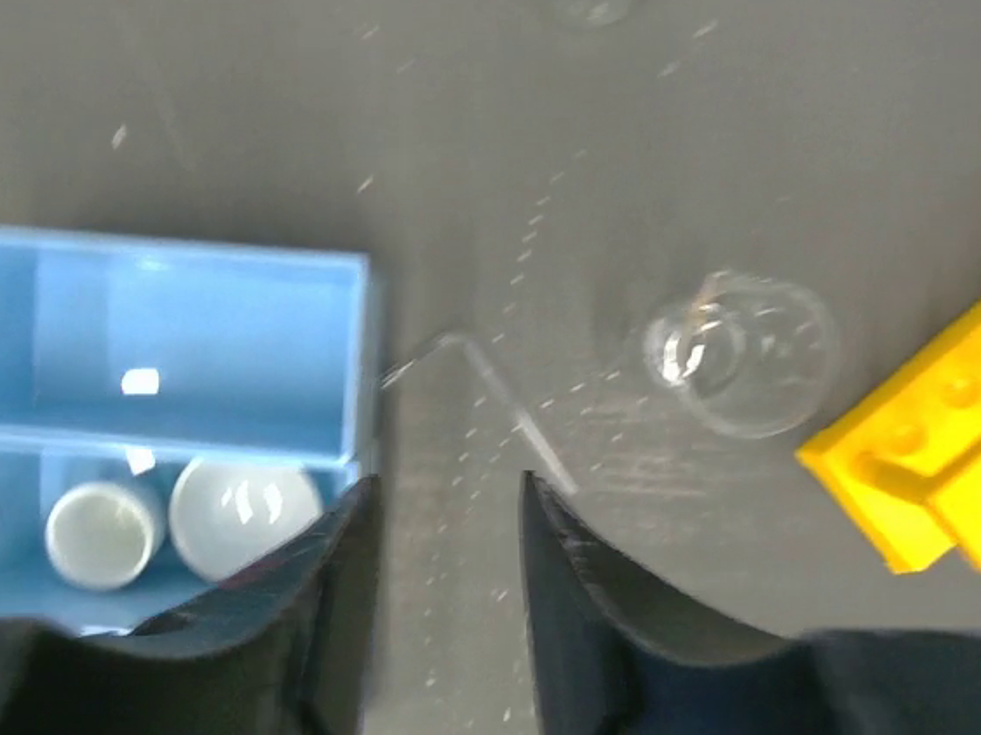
Please indicate whether the robot's gripper is to the left or right of the smaller white dish @ column 107, row 528 in the image. Format: JSON
Answer:
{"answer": "right"}
To reach the smaller white dish @ column 107, row 528, which way would the yellow holed tube rack @ column 880, row 464 need to slide across the image, right or left? Format: JSON
Answer:
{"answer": "left"}
